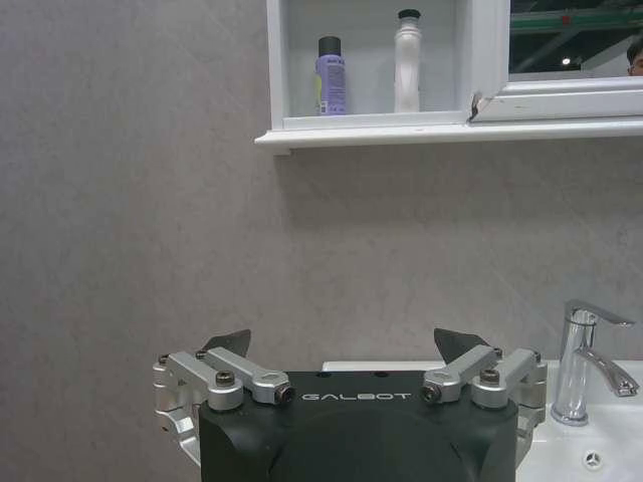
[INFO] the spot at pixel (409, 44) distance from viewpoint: 54.2 centimeters.
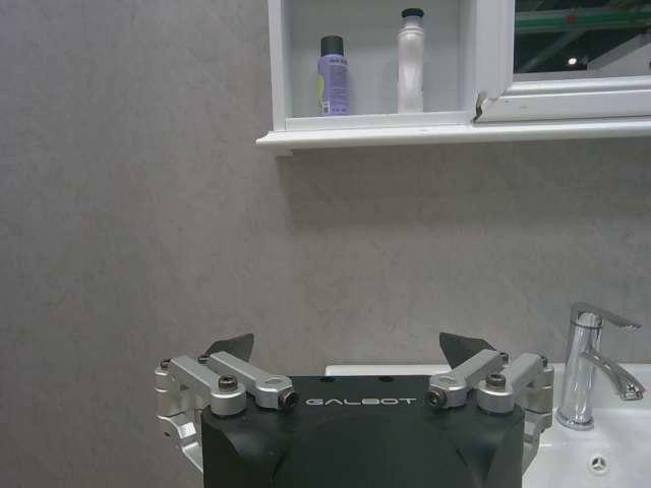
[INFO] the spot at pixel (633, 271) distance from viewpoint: 63.5 centimeters.
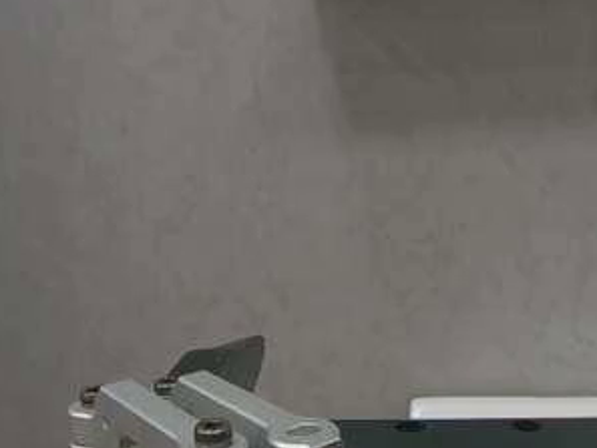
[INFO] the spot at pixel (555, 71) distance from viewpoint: 61.4 centimeters.
